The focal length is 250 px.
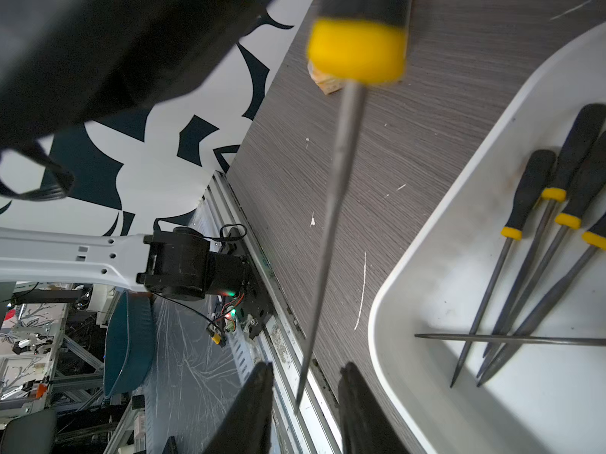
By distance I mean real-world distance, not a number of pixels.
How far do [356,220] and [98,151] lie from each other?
52.9cm

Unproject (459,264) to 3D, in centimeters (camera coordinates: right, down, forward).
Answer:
(12.6, 2.8, 20.0)

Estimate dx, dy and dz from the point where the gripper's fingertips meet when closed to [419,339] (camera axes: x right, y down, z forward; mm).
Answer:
(93, 36, 112)

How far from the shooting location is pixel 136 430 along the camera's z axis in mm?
616

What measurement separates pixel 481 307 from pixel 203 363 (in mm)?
456

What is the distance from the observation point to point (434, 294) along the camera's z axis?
0.208 meters

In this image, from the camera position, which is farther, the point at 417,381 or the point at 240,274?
the point at 240,274

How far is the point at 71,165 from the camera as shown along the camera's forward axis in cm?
50.8

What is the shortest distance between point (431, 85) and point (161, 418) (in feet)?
2.378

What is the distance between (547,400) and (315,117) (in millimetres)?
387

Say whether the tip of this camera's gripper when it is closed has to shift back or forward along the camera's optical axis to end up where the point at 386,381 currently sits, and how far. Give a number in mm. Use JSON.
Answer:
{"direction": "forward", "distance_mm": 73}

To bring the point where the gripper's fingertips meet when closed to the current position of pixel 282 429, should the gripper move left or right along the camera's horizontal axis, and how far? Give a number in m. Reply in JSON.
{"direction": "left", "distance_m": 0.028}

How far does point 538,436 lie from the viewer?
154mm

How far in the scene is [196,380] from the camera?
47.2 centimetres

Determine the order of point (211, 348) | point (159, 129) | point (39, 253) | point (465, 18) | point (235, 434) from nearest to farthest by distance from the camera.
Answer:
point (235, 434) → point (465, 18) → point (39, 253) → point (211, 348) → point (159, 129)

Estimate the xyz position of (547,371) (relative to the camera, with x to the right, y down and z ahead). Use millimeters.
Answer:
(156, 86, 156)

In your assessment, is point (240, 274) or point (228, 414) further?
point (240, 274)

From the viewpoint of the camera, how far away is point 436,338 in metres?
0.200

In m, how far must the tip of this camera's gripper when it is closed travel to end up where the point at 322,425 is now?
0.233

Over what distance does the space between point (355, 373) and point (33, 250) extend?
0.370m

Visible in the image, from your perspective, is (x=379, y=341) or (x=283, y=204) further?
(x=283, y=204)

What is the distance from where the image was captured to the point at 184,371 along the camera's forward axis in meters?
0.514

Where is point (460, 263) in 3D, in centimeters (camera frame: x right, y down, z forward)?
(12.7, 2.8, 20.0)

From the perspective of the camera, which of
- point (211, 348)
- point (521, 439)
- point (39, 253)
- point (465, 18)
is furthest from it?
point (211, 348)

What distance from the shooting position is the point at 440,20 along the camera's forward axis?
0.276m

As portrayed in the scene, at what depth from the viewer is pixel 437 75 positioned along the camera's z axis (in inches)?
10.47

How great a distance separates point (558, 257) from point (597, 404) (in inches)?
3.11
